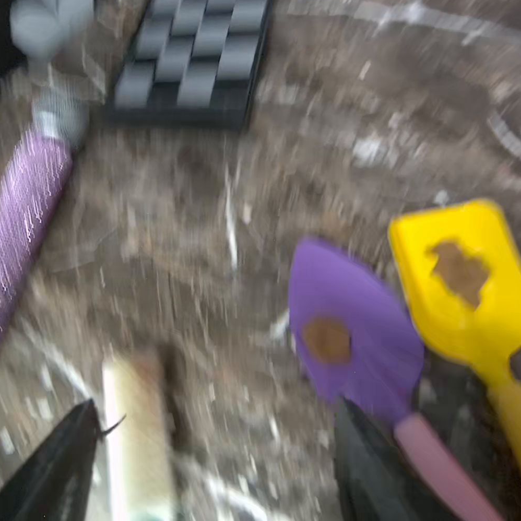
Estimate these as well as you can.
**Question:** Would shifting the purple trowel at (337, 293) to the right, in the camera's view, reduce its clearance from the yellow trowel at (466, 284)?
**Answer:** yes

**Question:** To approach the yellow trowel at (466, 284) from the side away from the purple trowel at (337, 293), do I come in from the right or left, in the camera view?
**Answer:** right

